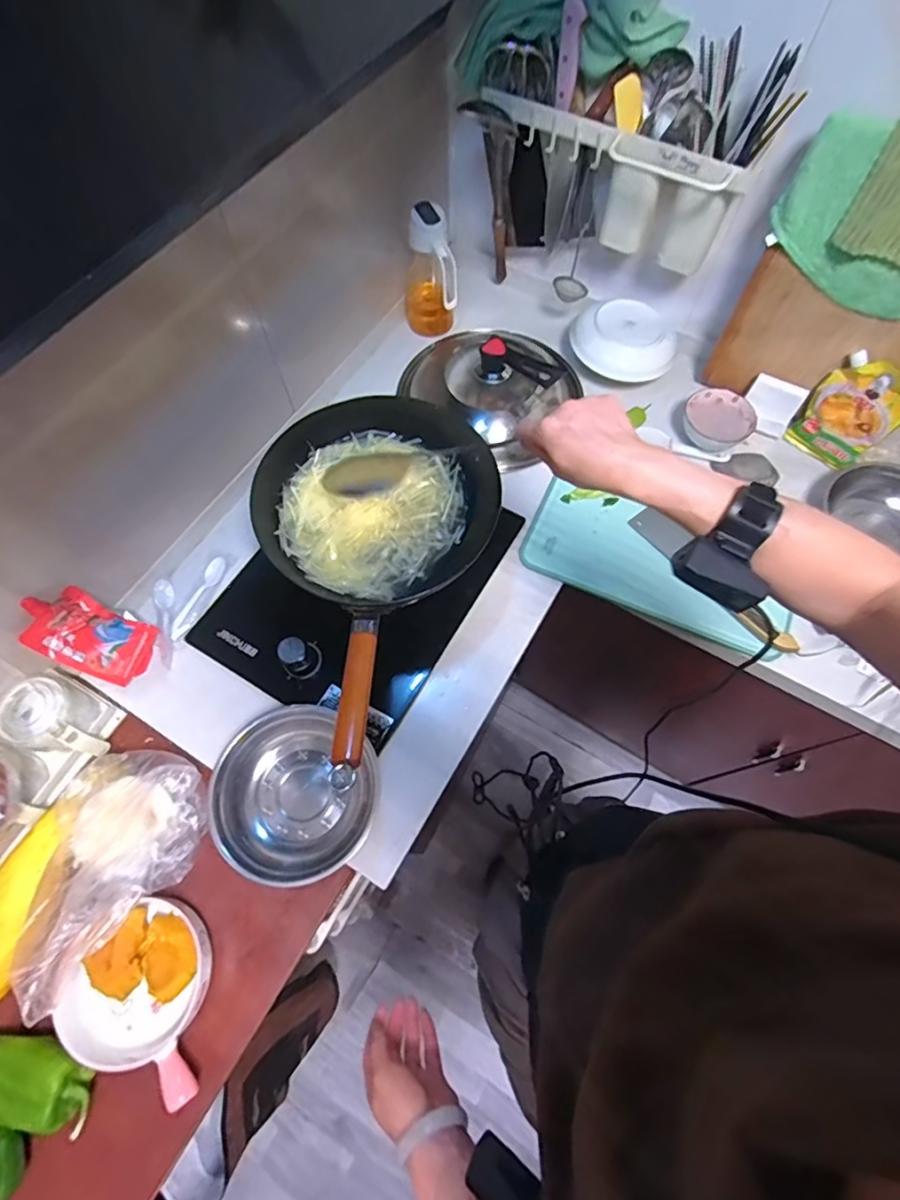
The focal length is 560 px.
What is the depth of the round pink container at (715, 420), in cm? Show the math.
Edge pixels: (681, 420), (757, 420)
True span ≈ 12.2 cm
Apparent span = 757 − 681 = 76 px
Distance = focal length × true span ÷ apparent span = 560 × 12.2 ÷ 76 = 89.9 cm
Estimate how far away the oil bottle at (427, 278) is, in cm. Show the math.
Edge pixels: (431, 201), (431, 338)
True span ≈ 23.1 cm
Apparent span = 338 − 201 = 137 px
Distance = focal length × true span ÷ apparent span = 560 × 23.1 ÷ 137 = 94.4 cm
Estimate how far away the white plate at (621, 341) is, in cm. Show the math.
Edge pixels: (566, 340), (676, 340)
True span ≈ 18.4 cm
Apparent span = 676 − 566 = 110 px
Distance = focal length × true span ÷ apparent span = 560 × 18.4 ÷ 110 = 93.7 cm
